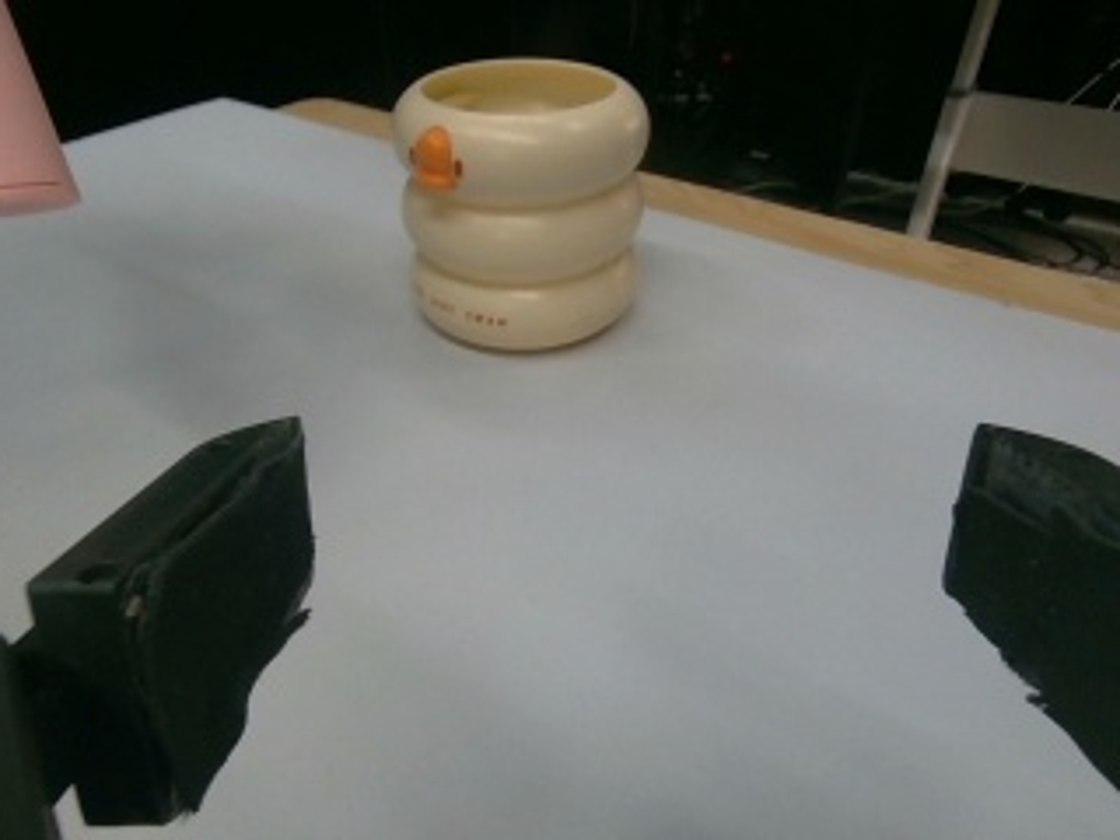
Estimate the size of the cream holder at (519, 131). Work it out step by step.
Physical size ≈ 12.8 cm
Edge pixels: (519, 61), (519, 348)
Apparent size = 348 - 61 = 287 px
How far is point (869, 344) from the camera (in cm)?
33.1
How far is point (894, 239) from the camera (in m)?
0.462
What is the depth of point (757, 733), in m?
0.191
